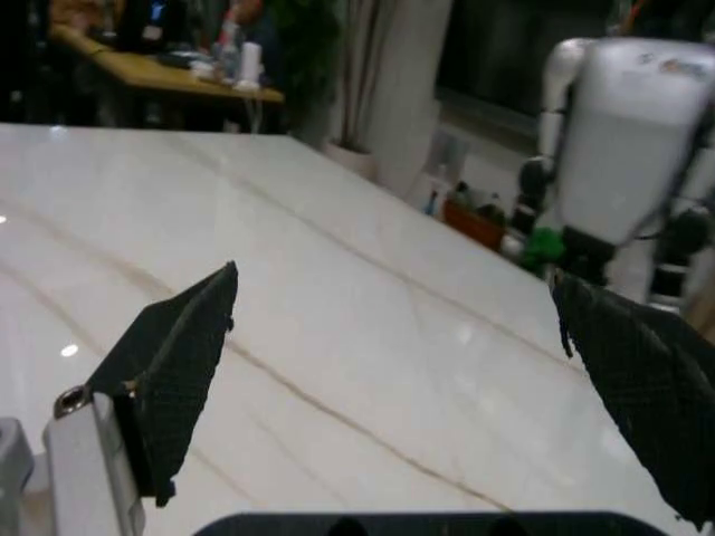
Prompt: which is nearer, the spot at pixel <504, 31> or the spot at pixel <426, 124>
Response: spot at pixel <504, 31>

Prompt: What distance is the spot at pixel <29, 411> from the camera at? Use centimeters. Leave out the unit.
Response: 25.7

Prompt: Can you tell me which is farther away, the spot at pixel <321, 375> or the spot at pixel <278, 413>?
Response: spot at pixel <321, 375>

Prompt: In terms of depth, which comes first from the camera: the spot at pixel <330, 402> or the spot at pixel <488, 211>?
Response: spot at pixel <330, 402>

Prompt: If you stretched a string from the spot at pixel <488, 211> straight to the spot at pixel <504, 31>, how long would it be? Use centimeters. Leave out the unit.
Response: 73.5

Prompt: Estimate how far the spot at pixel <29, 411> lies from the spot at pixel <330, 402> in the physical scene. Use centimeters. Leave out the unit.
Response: 22.6

